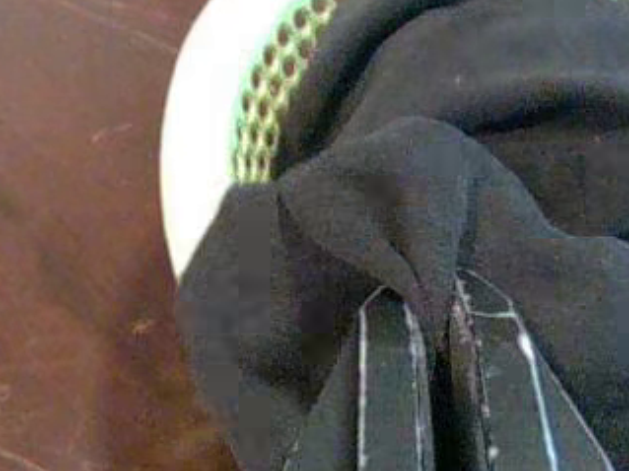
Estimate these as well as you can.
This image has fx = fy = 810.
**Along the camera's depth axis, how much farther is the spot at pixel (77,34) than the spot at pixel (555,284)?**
about 26.3 cm

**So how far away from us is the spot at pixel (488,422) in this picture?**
about 7.3 cm

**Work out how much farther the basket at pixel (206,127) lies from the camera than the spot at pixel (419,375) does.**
about 8.9 cm

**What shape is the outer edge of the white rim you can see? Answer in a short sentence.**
The white rim's outer edge is curved.

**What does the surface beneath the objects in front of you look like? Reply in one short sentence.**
It is a reddish-brown surface with a few light scuffs.

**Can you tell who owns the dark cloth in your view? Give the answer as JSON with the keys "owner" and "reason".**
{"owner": null, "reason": "The photo doesn't show who owns the cloth, so I can't tell."}

